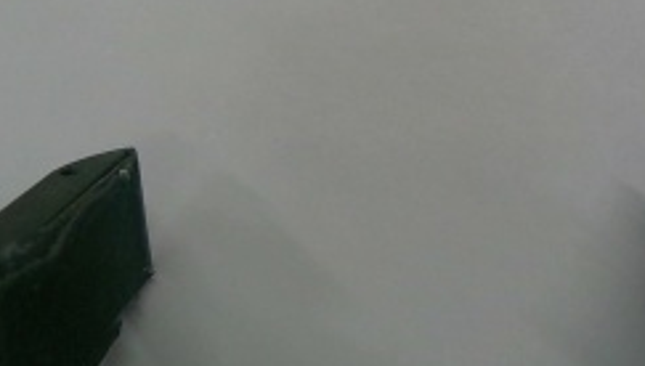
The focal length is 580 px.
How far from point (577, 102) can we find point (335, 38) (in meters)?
0.050

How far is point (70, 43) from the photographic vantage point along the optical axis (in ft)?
0.401

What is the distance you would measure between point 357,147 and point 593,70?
0.167 ft

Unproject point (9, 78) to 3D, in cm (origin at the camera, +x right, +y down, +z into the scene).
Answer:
(-6.3, -2.2, 12.0)

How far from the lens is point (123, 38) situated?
12.2 cm

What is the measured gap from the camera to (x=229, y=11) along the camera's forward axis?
0.123 m

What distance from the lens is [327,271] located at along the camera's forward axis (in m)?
0.101

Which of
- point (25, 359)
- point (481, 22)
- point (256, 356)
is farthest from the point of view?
point (481, 22)

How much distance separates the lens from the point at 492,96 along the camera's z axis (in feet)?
0.365

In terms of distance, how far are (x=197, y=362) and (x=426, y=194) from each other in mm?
48

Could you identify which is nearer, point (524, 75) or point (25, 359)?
point (25, 359)

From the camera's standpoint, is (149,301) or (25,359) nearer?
(25,359)

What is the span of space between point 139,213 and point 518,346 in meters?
0.063

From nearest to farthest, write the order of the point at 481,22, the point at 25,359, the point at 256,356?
the point at 25,359 < the point at 256,356 < the point at 481,22

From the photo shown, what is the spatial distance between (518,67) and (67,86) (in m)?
0.091

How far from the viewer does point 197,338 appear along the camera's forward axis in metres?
0.099

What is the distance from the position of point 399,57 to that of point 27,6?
0.266ft

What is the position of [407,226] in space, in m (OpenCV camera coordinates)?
(0.015, 0.008, 0.103)

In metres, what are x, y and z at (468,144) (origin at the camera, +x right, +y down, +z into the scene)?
(0.028, -0.007, 0.108)

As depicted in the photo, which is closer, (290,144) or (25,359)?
(25,359)

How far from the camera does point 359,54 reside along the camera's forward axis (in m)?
0.117

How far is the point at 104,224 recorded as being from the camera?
0.077 m

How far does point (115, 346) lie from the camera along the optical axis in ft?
0.327
